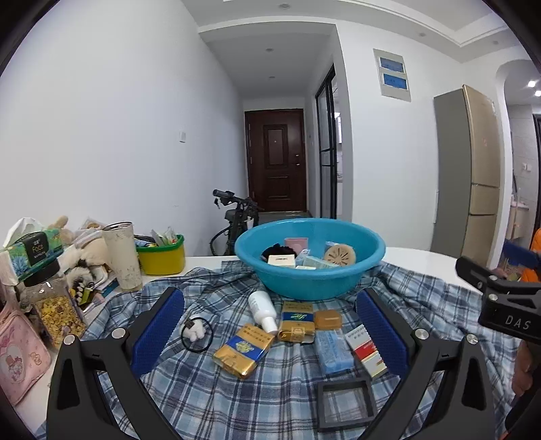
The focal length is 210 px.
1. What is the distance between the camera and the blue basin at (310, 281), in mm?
346 millimetres
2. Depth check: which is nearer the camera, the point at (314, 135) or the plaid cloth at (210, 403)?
the plaid cloth at (210, 403)
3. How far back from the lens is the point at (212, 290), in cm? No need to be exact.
44 centimetres
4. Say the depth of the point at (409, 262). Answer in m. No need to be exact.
0.51 metres
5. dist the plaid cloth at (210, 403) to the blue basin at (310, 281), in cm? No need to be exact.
25 centimetres
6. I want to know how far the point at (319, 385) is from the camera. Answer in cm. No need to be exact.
19 centimetres
